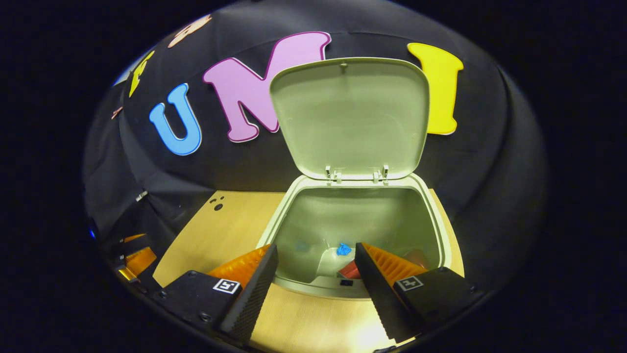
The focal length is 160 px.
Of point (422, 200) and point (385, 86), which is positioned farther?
point (422, 200)

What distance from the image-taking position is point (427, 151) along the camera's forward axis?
35.3 centimetres

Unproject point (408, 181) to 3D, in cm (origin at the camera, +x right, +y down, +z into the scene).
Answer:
(14.3, -0.1, 20.8)

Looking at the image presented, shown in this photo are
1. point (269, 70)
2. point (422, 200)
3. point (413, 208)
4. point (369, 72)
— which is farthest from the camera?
point (269, 70)

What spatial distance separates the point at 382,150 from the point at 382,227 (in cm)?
20.5

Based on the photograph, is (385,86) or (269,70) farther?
(269,70)

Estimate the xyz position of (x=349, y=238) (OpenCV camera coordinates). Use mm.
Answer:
(89, 157, 360)

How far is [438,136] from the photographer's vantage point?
307mm

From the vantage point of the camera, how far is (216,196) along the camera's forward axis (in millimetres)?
743

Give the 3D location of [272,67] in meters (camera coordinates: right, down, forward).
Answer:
(-0.093, -0.289, 0.255)

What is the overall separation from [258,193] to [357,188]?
0.550 meters

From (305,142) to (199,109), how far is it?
42.3 centimetres

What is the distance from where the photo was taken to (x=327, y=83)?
0.143 metres

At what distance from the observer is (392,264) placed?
0.096 m

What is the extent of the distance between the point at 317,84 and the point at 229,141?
15.98 inches

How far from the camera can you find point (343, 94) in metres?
0.150

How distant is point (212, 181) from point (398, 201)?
75.2 cm

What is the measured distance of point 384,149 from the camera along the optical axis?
19.2 cm

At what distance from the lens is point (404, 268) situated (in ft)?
0.278

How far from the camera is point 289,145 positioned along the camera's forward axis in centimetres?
22.0

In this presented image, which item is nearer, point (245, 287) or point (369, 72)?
point (245, 287)

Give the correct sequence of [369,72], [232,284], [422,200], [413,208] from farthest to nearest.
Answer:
[413,208] > [422,200] > [369,72] > [232,284]

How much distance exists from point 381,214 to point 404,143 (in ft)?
0.576
